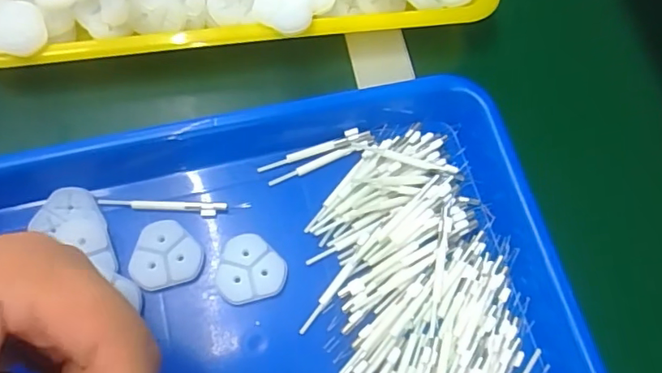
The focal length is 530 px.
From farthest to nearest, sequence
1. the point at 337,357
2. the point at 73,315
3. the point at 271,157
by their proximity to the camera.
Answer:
1. the point at 271,157
2. the point at 337,357
3. the point at 73,315

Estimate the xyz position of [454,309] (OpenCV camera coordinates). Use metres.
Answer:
(0.068, 0.068, 0.291)

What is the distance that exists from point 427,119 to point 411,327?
0.128m

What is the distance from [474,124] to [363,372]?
6.43 inches

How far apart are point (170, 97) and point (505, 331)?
0.244 meters

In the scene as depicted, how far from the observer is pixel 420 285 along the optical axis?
0.947 ft

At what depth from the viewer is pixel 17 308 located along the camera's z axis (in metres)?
0.163

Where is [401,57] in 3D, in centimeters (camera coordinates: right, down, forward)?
(4.9, -8.9, 36.6)

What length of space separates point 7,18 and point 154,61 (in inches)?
3.18

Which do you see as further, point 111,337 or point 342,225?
point 342,225

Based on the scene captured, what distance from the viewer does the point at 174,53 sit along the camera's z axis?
0.331 meters

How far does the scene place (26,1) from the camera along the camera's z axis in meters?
0.302

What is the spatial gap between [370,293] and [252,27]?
17.3cm

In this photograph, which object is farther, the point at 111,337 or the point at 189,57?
the point at 189,57

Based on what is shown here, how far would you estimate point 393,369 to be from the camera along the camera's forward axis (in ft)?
0.904

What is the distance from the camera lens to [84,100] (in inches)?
12.89

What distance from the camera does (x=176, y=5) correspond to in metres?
0.321

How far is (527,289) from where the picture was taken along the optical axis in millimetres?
305

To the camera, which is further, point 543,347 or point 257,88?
point 257,88

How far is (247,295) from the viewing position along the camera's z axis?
0.925 ft

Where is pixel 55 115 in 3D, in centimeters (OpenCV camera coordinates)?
(-16.9, -4.4, 32.5)

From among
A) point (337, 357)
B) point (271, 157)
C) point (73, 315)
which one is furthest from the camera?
point (271, 157)
